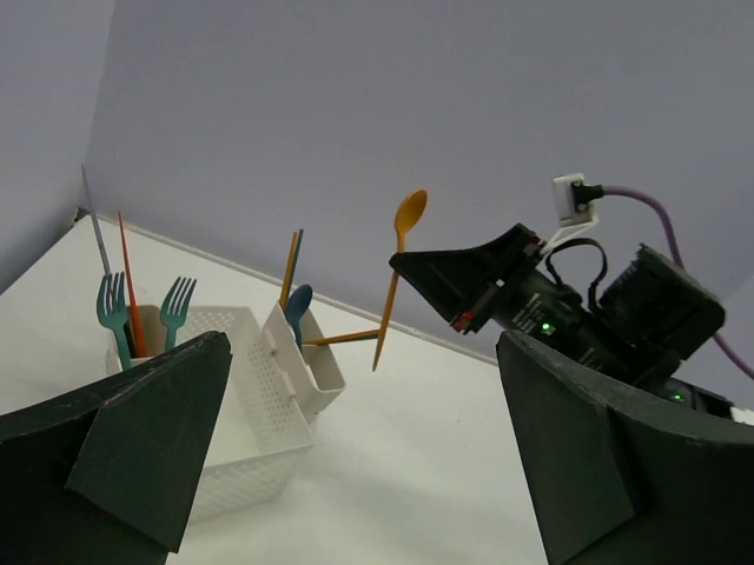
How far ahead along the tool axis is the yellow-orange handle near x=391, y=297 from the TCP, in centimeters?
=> 19.0 cm
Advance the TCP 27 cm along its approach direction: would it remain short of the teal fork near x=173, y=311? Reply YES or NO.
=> NO
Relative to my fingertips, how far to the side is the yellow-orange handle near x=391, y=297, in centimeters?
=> 1.7 cm right
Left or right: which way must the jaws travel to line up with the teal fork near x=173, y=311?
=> left
